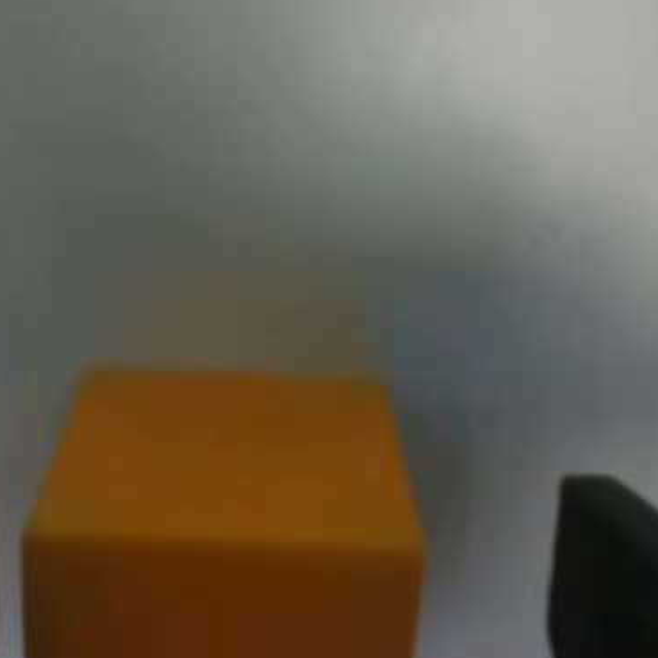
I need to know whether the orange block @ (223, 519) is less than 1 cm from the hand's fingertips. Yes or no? No.
